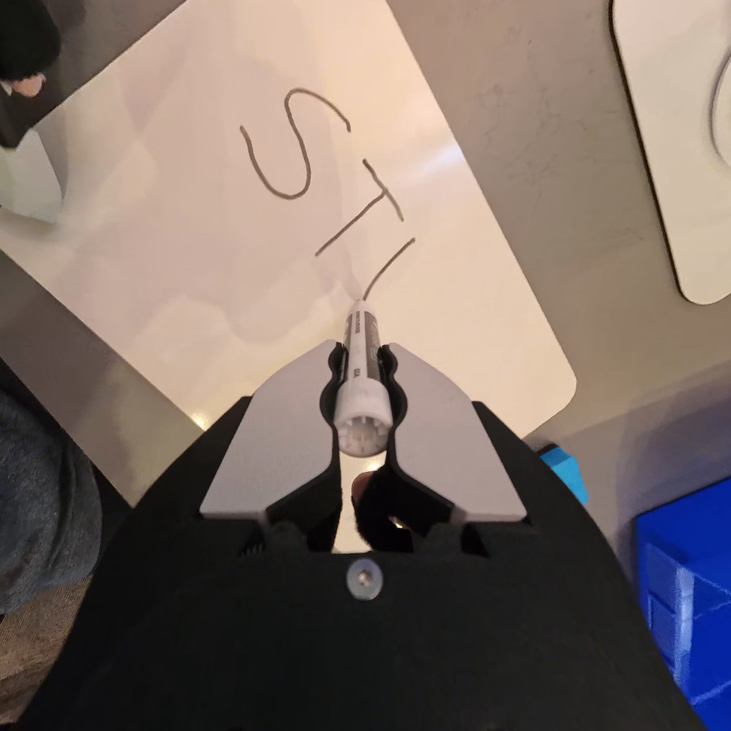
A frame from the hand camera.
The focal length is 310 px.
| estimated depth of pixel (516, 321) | 21.4 cm |
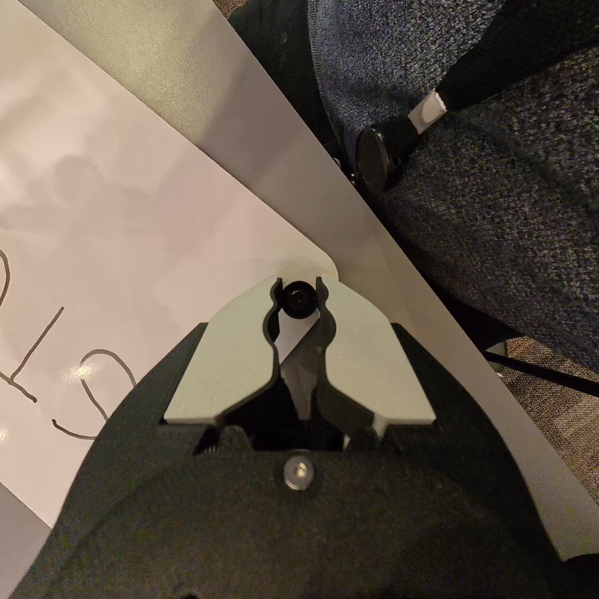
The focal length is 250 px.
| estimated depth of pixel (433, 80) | 8.9 cm |
